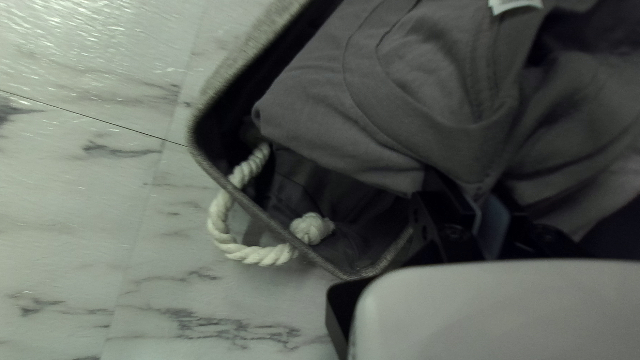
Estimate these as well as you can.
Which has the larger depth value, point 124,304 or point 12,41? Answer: I'd go with point 124,304.
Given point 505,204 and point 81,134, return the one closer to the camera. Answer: That's point 505,204.
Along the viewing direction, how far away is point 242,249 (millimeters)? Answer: 310 millimetres, roughly.
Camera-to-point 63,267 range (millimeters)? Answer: Approximately 350 millimetres.
